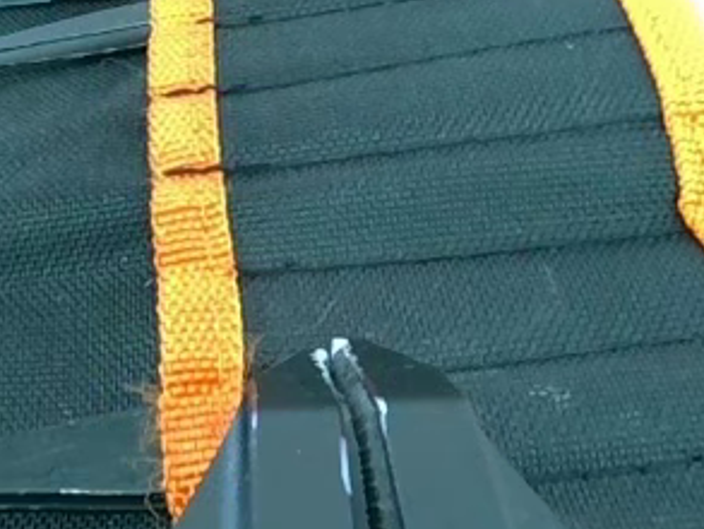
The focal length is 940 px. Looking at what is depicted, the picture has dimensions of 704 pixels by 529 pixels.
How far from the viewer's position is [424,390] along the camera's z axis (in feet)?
0.275

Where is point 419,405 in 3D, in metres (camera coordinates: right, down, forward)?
(0.005, 0.012, 0.080)

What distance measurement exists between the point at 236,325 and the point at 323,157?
29 mm

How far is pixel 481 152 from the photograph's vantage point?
0.129 meters

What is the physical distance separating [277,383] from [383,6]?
3.22 inches

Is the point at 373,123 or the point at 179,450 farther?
the point at 373,123

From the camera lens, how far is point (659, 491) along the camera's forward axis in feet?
0.332

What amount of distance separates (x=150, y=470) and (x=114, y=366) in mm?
16

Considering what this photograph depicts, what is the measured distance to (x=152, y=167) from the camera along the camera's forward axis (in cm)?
12.9

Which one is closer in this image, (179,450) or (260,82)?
(179,450)

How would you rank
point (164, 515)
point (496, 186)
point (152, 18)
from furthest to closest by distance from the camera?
point (152, 18)
point (496, 186)
point (164, 515)

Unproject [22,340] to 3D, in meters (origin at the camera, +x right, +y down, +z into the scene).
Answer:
(-0.042, 0.010, 0.116)

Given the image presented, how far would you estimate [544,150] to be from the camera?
129 mm

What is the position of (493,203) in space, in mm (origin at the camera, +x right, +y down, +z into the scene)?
(18, -8, 124)

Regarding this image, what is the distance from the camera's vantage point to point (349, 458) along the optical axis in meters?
0.072

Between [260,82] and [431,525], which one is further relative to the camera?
[260,82]

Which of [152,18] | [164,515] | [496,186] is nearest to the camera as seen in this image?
[164,515]

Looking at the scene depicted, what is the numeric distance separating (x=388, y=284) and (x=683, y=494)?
41 millimetres

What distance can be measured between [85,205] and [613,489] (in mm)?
76

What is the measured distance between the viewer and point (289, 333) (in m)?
0.115

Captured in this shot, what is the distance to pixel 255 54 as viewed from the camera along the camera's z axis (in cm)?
14.5

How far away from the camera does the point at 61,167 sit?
134mm

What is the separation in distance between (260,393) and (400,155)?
5.6 cm
